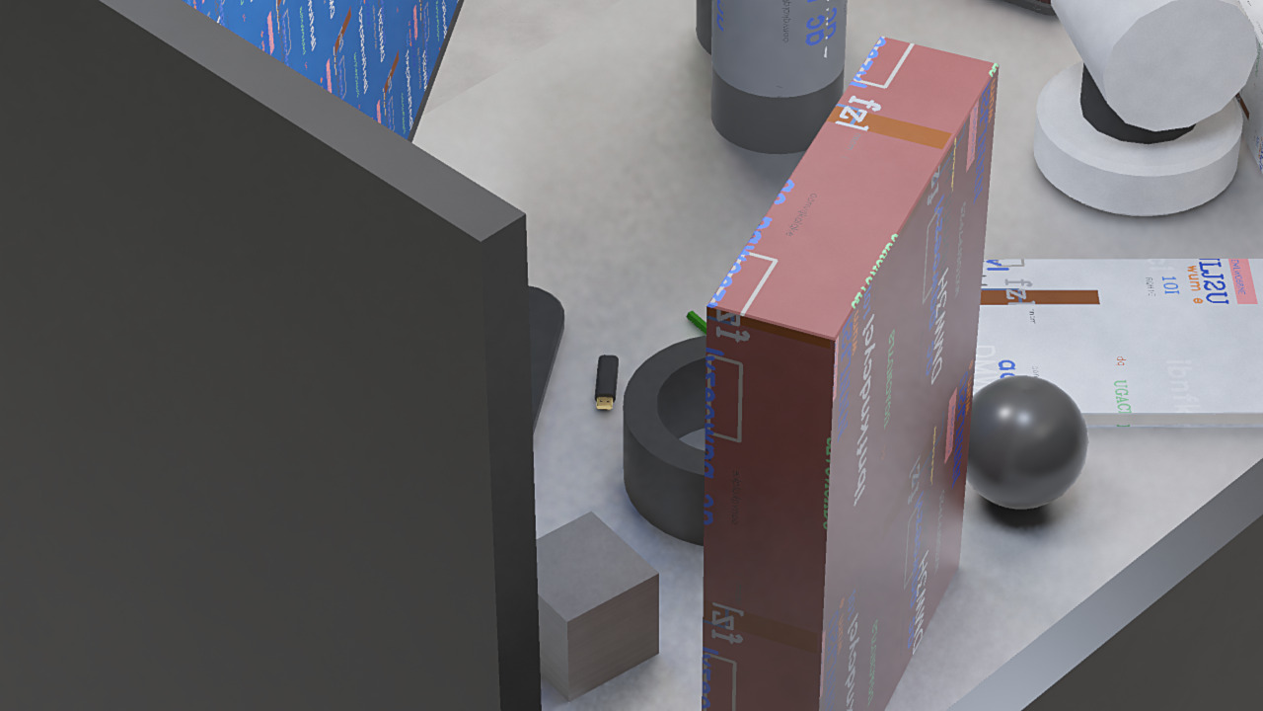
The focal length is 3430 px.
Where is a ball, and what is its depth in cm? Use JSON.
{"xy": [1024, 441], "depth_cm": 168.1}
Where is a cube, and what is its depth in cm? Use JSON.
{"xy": [593, 606], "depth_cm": 159.8}
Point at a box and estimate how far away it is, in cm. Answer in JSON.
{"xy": [848, 394], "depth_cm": 139.8}
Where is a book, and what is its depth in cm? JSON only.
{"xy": [1130, 337], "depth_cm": 181.1}
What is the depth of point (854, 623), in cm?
151.3
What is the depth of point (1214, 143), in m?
1.899
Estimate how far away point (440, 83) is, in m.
3.405
